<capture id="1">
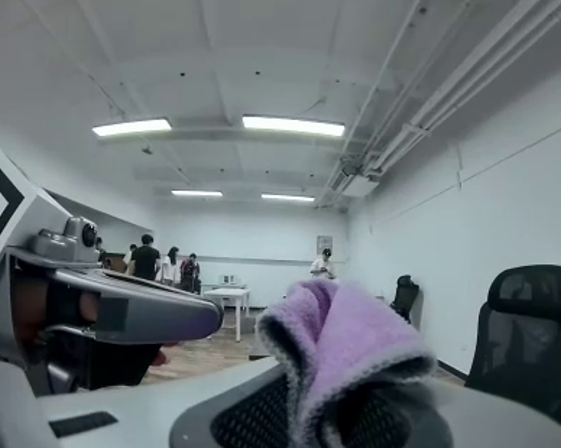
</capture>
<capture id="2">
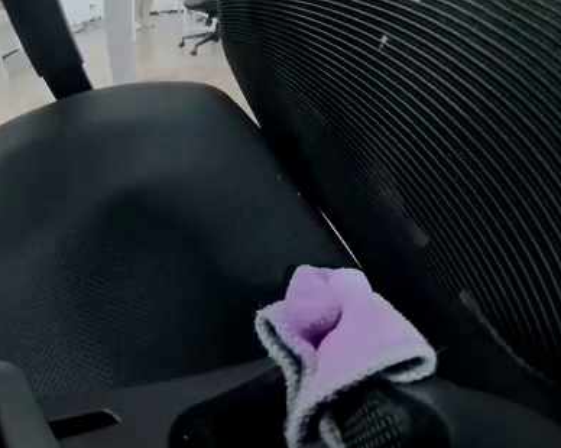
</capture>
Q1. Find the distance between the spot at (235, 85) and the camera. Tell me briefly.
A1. Somewhere near 4.3 ft.

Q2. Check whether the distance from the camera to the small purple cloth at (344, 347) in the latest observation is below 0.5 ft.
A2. Yep

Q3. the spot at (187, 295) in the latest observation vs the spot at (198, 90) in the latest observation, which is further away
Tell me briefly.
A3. The spot at (198, 90) in the latest observation, I'd say.

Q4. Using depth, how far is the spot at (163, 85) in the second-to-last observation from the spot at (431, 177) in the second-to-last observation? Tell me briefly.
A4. roughly 13.0 ft

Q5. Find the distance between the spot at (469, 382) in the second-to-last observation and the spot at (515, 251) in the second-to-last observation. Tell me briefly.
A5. Somewhere around 4.5 ft.

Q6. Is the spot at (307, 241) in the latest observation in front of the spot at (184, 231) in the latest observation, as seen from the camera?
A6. Nope

